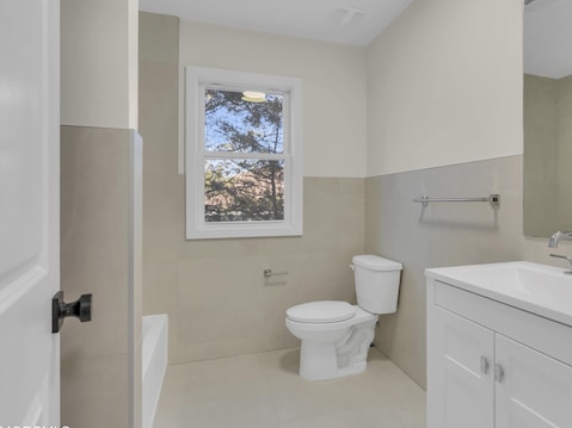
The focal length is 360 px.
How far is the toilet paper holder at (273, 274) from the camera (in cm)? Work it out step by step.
Endpoints: (262, 274), (288, 272)
Physical size ≈ 19.4 cm
Size in the image = √((288 − 262)² + (274 − 272)²) = 26 px
Depth = focal length × physical size ÷ size in the image = 360 × 19.4 ÷ 26 = 268.6 cm
